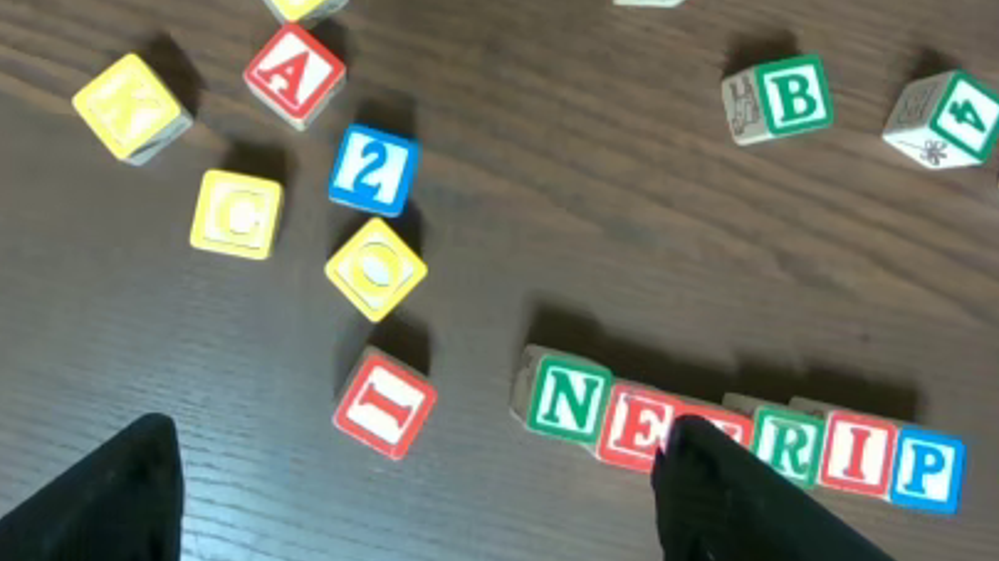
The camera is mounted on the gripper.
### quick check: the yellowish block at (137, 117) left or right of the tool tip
That's left.

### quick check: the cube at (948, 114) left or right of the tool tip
That's right.

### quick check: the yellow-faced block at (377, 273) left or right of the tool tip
That's left.

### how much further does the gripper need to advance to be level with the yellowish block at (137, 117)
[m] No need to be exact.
It's 0.21 m.

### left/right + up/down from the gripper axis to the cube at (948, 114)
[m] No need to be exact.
It's 0.23 m to the right and 0.05 m down.

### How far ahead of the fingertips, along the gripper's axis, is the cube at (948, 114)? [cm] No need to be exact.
Roughly 24 cm.

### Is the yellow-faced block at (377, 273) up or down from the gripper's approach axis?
Go down.

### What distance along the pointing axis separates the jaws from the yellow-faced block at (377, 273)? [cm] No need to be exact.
Something like 19 cm.

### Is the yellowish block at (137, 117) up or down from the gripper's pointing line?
It's down in the gripper's frame.

